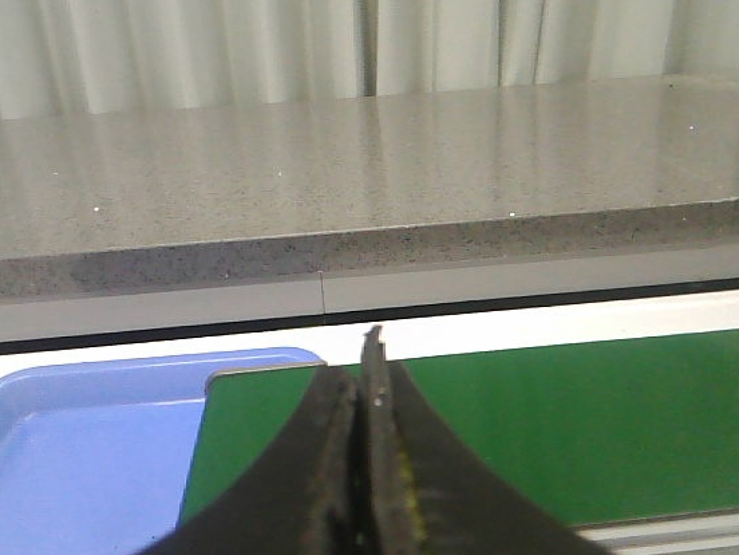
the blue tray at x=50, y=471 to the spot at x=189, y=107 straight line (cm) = 79
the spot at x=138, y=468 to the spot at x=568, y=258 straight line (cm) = 41
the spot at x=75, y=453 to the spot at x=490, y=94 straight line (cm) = 85
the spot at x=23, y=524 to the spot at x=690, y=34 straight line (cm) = 122
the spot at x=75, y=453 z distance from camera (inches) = 18
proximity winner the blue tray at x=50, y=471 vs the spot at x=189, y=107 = blue tray at x=50, y=471
